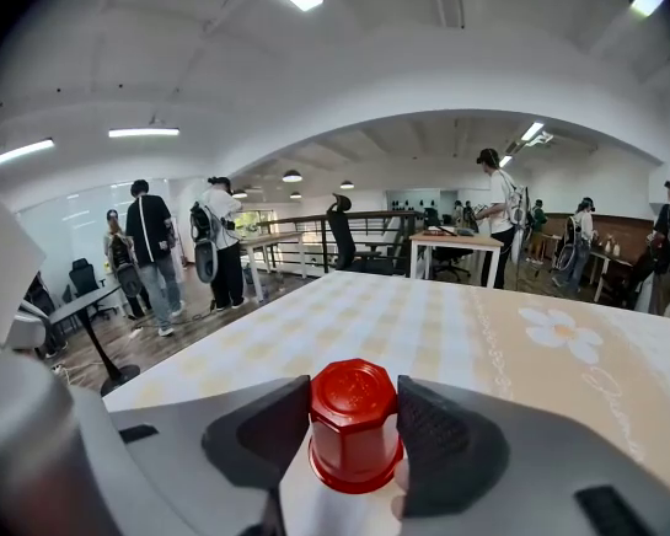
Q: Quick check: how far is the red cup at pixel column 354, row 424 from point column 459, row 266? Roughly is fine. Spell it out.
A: Three thousand three hundred sixty-four millimetres
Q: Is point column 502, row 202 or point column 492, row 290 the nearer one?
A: Point column 492, row 290
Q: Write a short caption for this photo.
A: A gripper holds a small object over a table in a busy, white-walled workspace.
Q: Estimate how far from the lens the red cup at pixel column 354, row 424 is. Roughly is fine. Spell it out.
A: Sixty-six millimetres
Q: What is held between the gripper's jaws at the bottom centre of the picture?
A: A shiny red upside-down cup
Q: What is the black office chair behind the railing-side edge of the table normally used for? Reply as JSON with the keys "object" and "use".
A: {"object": "office chair", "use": "sitting on, usually at a desk"}
